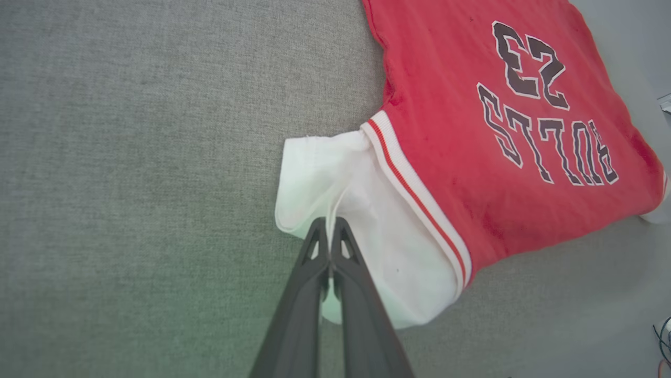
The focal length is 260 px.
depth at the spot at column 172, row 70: 12 centimetres.
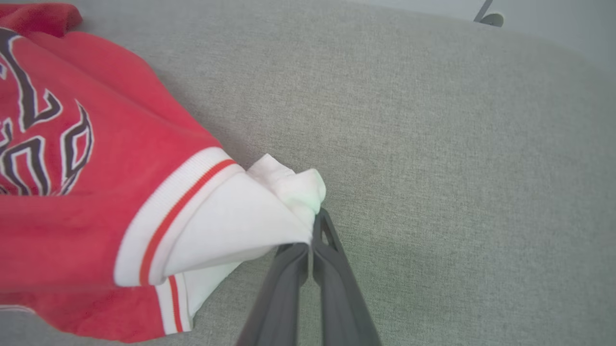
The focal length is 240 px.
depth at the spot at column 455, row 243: 17 centimetres.
